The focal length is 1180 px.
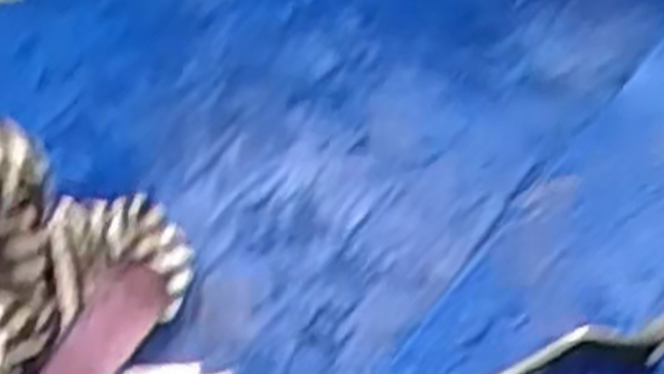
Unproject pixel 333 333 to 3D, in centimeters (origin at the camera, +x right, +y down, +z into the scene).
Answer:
(0.1, 9.3, 74.7)

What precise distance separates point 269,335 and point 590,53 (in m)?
0.359

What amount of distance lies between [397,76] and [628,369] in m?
0.326

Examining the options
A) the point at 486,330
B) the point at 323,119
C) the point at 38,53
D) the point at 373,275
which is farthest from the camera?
the point at 38,53

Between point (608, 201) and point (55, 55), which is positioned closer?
point (608, 201)

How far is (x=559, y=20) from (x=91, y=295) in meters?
0.437

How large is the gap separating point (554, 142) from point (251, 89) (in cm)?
23.3

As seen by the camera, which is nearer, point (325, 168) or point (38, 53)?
point (325, 168)

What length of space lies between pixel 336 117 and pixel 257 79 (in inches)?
3.07

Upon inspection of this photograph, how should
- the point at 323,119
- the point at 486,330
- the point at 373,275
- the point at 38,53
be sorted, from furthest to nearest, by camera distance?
the point at 38,53 > the point at 323,119 > the point at 373,275 > the point at 486,330

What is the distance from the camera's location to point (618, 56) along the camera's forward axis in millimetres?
915

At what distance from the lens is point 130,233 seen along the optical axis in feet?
2.507

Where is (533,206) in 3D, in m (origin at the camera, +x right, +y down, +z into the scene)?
(0.134, 0.013, 0.779)

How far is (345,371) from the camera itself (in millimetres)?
726

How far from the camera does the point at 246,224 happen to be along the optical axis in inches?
32.64

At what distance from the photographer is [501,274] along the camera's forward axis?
74.4cm

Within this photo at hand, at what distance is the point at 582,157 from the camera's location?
2.680ft

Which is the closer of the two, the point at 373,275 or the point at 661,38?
the point at 373,275

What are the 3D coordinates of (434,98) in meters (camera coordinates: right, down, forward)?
(0.079, -0.068, 0.907)

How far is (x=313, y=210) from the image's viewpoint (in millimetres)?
823

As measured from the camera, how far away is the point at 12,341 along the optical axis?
735 mm

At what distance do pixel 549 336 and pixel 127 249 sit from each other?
0.897 ft

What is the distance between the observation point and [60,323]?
73.3 cm
